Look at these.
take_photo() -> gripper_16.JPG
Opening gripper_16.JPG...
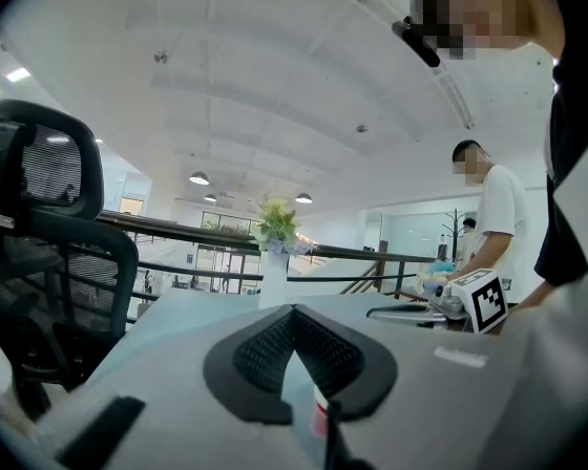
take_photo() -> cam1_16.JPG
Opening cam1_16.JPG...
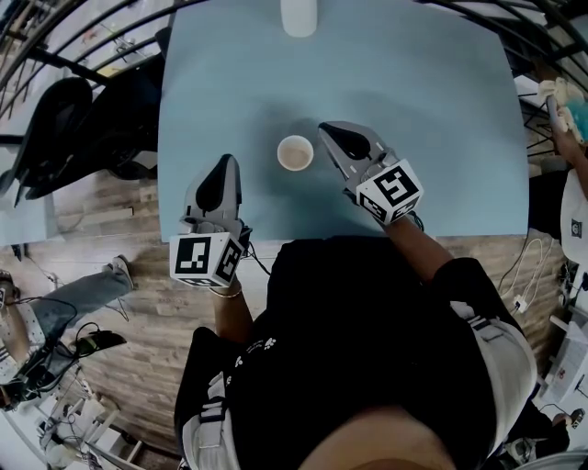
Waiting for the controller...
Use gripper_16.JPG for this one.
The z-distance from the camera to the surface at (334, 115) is 276 centimetres.
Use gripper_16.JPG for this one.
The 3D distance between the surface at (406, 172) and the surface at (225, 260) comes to 732 centimetres.
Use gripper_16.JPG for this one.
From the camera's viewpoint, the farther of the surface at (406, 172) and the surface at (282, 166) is the surface at (282, 166).
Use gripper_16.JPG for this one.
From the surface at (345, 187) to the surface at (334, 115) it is 232 centimetres.
